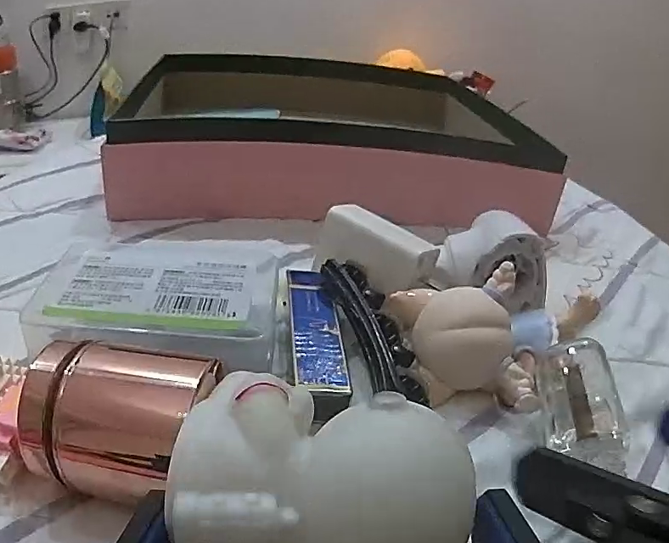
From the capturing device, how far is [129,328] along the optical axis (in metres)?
0.150

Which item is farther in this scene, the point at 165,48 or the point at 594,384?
the point at 165,48

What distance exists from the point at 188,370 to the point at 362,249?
109 millimetres

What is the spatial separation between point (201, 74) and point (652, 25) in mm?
1676

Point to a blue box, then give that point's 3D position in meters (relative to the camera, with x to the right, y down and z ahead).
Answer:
(318,346), at (-0.006, 0.026, 0.184)

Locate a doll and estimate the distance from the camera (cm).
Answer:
(469, 337), 18.0 cm

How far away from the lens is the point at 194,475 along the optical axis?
0.095m

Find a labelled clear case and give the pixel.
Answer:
(157,300)

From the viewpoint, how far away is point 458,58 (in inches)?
56.07

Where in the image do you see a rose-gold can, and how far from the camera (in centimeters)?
[114, 417], 11.9 centimeters

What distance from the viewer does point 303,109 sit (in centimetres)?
47.7

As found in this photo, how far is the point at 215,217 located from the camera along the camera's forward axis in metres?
0.287

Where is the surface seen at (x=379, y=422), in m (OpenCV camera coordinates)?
(0.009, 0.030, 0.101)

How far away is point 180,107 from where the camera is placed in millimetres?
452

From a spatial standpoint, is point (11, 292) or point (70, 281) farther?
point (11, 292)

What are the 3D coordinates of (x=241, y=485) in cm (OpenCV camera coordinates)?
(-1.8, 4.1, 9.5)

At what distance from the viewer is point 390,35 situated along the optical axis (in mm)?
1362

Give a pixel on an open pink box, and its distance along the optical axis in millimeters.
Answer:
(325, 185), 289 millimeters

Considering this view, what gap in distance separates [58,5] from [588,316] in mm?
1471

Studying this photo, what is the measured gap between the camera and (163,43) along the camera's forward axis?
1270 millimetres

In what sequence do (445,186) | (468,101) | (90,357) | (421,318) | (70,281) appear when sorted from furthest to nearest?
(468,101), (445,186), (421,318), (70,281), (90,357)

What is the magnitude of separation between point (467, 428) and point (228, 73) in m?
0.395
